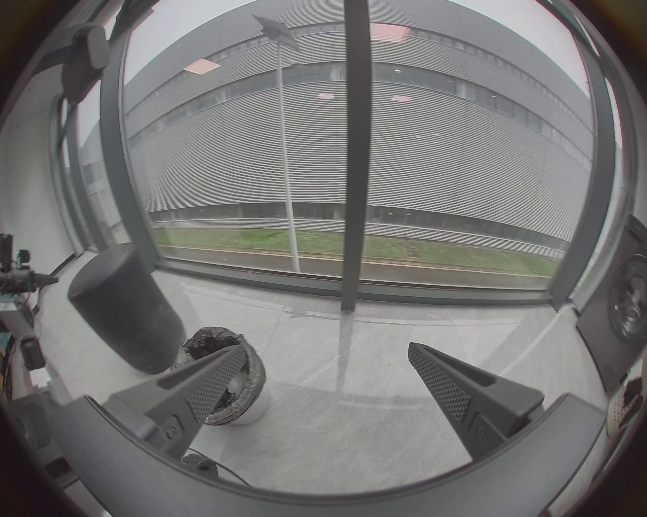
**In this picture, how far from the camera is the spot at pixel (399, 226)?**
Maybe 69.7 centimeters.

**Let me know the depth of the spot at pixel (340, 287).**
That's 84.2 centimeters.

**Tell me how far into the scene the spot at pixel (215, 214) sits, measured from the camera.**
81.3 centimeters, roughly.

**Along the viewing direction, how far away is the spot at pixel (357, 102)?**
Its depth is about 35.3 centimeters.

**Find the distance between the spot at pixel (215, 214) and the spot at pixel (317, 403).**
Somewhere around 94.5 centimeters.

**Check whether the distance from the camera to the spot at pixel (317, 403) exceeds 29 centimeters. Return a boolean.**
True

**Estimate the camera's range to the spot at pixel (393, 372).**
Around 52.5 centimeters.

